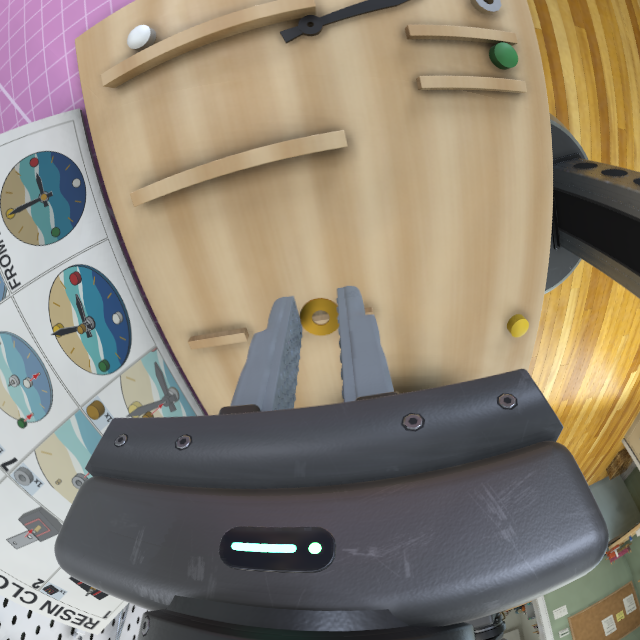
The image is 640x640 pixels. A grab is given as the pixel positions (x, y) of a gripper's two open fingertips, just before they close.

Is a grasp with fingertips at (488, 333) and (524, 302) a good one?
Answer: No

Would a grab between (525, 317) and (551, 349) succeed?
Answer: No

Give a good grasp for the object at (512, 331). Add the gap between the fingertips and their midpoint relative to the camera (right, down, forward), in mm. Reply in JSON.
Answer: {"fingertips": [[499, 340], [532, 307]], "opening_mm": 40, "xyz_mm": [163, 3, 224]}

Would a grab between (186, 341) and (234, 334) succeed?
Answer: No

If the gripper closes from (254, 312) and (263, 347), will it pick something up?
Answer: No

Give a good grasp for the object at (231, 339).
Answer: [[210, 320], [224, 352]]

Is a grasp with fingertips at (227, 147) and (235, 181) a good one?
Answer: Yes

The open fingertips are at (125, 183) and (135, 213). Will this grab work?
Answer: No

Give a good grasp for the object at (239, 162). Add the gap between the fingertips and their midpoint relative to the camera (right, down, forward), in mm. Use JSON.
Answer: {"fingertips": [[225, 140], [237, 189]], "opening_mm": 33, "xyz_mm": [-54, -95, 168]}

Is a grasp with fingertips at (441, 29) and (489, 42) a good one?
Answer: No

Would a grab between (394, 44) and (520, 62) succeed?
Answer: Yes

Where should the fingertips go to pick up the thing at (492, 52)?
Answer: [[462, 9], [471, 62]]

